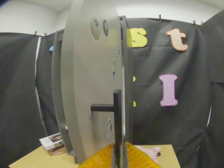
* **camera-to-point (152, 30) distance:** 37 inches
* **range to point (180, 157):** 33 inches
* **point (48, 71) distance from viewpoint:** 46 inches
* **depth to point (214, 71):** 28 inches
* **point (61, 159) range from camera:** 24 inches
